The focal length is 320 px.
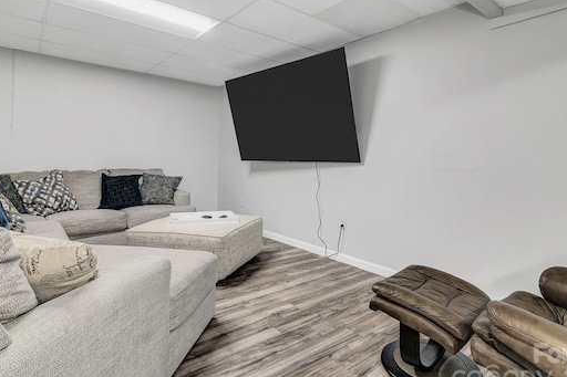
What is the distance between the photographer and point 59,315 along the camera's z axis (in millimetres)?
1051

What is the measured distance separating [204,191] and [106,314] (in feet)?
15.1

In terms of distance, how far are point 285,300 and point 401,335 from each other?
107 centimetres

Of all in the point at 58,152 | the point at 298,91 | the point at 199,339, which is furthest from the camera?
the point at 58,152

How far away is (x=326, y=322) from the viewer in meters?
2.30

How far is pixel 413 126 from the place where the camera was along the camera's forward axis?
2.87 metres

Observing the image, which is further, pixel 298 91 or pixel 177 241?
pixel 298 91

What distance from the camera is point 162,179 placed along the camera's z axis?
15.0ft

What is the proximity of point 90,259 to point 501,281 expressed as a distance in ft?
8.61

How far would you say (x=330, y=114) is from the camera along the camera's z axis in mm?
3257

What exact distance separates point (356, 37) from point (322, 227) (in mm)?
2131

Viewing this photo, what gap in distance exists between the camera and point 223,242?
110 inches

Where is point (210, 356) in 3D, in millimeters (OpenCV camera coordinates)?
(-413, 965, 1905)

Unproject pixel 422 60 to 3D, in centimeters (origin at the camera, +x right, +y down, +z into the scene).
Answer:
(126, -116, 277)

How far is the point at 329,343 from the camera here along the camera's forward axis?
2.05 m

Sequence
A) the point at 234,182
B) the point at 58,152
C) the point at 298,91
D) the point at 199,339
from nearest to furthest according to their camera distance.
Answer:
the point at 199,339, the point at 298,91, the point at 58,152, the point at 234,182

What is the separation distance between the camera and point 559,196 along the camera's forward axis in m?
2.06

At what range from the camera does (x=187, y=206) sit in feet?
14.9

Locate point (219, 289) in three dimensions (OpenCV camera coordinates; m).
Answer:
(-0.54, 0.86, 2.82)

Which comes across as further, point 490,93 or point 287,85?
point 287,85

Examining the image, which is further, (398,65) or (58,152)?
(58,152)

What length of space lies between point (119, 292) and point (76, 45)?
3.58m

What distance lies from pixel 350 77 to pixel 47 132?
3.93 meters
